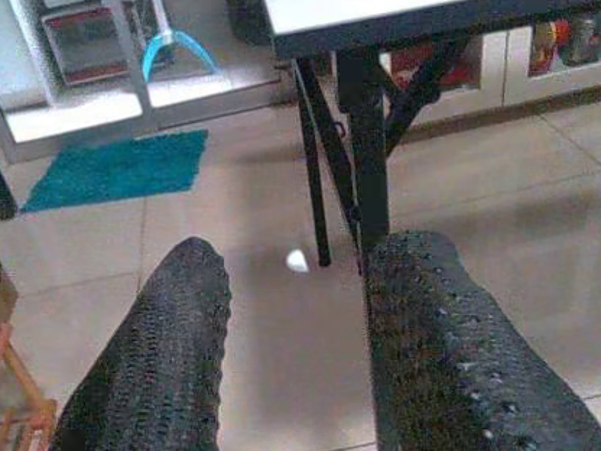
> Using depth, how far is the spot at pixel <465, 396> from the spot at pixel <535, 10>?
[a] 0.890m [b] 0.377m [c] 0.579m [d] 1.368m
b
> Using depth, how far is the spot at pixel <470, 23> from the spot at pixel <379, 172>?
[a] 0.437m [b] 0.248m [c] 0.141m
c
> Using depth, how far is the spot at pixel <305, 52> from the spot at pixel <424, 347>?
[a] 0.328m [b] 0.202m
a
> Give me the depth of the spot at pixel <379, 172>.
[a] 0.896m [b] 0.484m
b
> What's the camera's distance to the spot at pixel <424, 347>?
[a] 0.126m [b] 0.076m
b
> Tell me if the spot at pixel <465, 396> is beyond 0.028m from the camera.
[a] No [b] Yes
b
